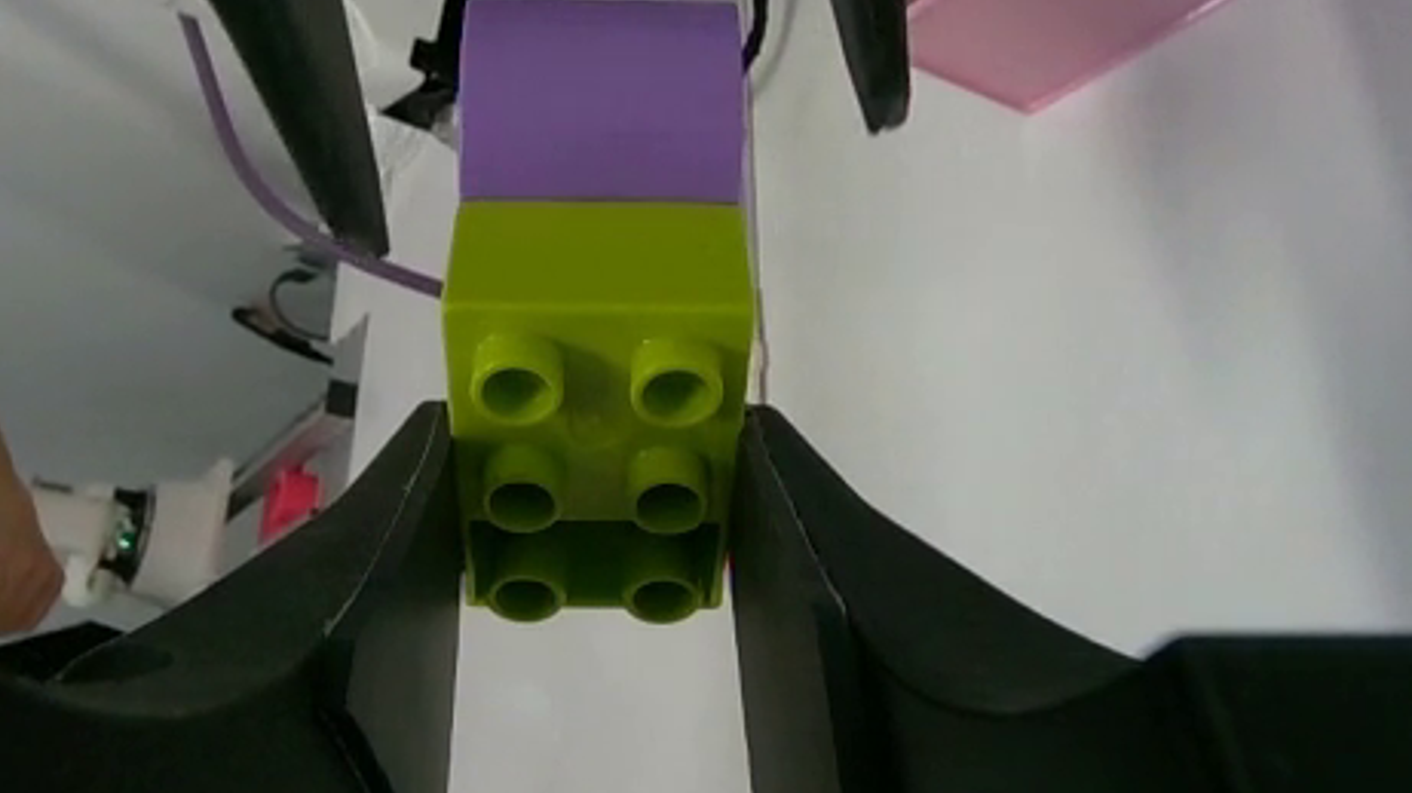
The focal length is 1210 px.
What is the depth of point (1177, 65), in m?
0.377
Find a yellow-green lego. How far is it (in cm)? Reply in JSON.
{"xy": [595, 316], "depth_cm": 12.0}
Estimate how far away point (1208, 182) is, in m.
0.356
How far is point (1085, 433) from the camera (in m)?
0.370
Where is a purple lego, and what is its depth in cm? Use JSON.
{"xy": [589, 99], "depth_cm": 13.4}
